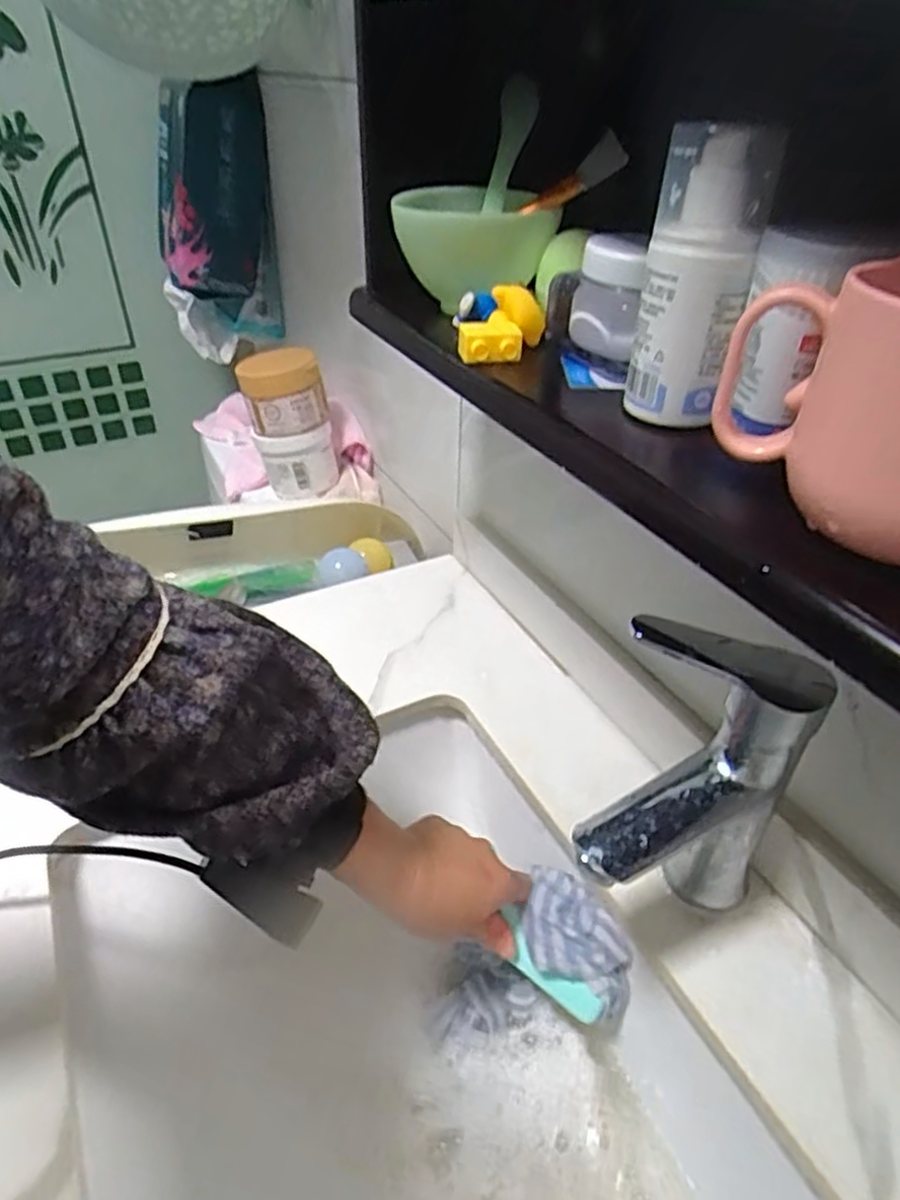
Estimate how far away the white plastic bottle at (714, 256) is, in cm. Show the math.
Edge pixels: (732, 123), (670, 427)
Real span ≈ 13.0 cm
Span in pixels = √((732 − 670)² + (427 − 123)²) = 310 px
Focal length ≈ 720 px
Depth = focal length × real span ÷ span in pixels = 720 × 13.0 ÷ 310 = 30.2 cm
